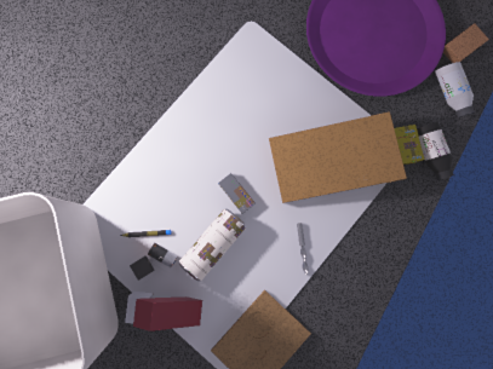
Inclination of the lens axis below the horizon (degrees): 83 degrees
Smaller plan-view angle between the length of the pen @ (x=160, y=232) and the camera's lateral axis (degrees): 4 degrees
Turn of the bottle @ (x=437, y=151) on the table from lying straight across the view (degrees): 73 degrees
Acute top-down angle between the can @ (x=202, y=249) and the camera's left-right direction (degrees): 50 degrees
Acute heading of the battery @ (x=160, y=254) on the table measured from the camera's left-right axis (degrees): 29 degrees
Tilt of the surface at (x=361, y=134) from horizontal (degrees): 10 degrees
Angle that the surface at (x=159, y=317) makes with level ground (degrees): 50 degrees
